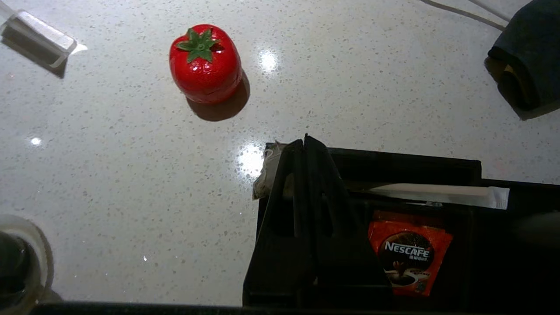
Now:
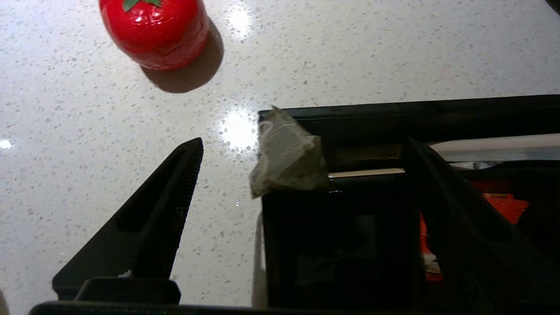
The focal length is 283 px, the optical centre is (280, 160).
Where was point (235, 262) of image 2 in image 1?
[232, 256]
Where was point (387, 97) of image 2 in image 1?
[369, 146]
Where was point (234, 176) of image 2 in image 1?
[242, 189]
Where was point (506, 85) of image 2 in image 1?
[463, 150]
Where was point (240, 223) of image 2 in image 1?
[241, 226]
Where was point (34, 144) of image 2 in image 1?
[98, 143]
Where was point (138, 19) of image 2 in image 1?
[195, 69]
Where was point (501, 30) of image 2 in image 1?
[462, 108]
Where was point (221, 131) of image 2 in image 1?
[238, 154]
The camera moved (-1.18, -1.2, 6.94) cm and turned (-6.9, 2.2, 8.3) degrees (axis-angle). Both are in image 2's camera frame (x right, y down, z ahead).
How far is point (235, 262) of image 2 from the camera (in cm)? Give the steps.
Match in image 1: (232, 256)
Lens distortion: small
Corrected for the turn = (232, 256) rotated by (6.9, -2.2, -8.3) degrees = (234, 226)
Parallax in y = 226 - 262 = -36 px
Pixels from centre = 226 - 160 = 66 px
Depth = (focal length * move down - pixels from centre * move ahead) / parallax = (283 * (-1.2) - 66 * 6.94) / (-36) = (-339.6 - 458.04) / (-36) = -797.64 / (-36) = 22.2 cm
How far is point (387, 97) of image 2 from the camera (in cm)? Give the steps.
Match in image 1: (369, 146)
Lens distortion: small
Corrected for the turn = (369, 146) rotated by (6.9, -2.2, -8.3) degrees = (353, 100)
Parallax in x = 353 - 387 = -34 px
Pixels from centre = 353 - 280 = 73 px
Depth = (focal length * move right - pixels from centre * move ahead) / parallax = (283 * (-1.18) - 73 * 6.94) / (-34) = (-333.94 - 506.62) / (-34) = -840.56 / (-34) = 24.7 cm
